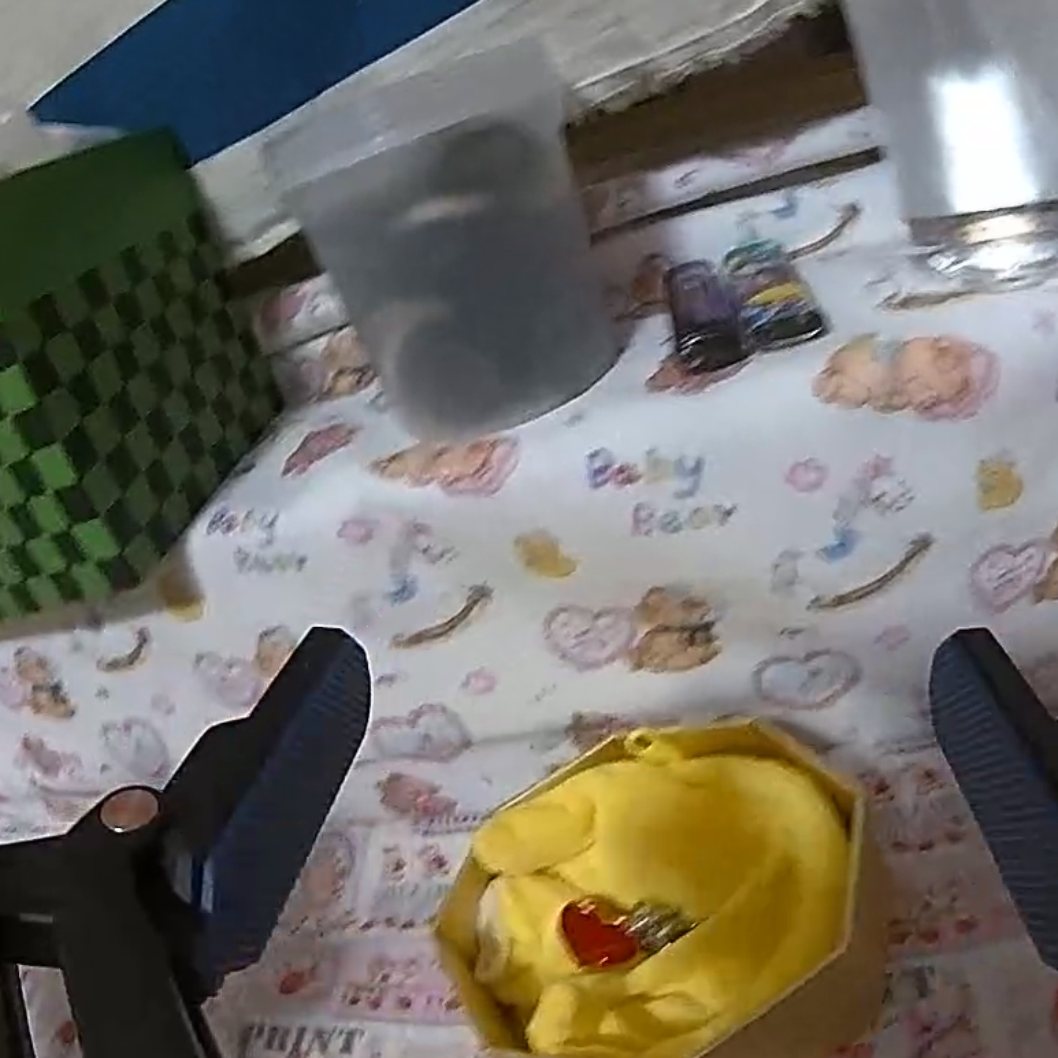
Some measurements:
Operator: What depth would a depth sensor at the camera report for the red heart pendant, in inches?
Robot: 8.2 inches
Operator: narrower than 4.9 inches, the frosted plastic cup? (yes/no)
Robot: Yes
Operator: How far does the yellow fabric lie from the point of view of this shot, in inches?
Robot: 8.6 inches
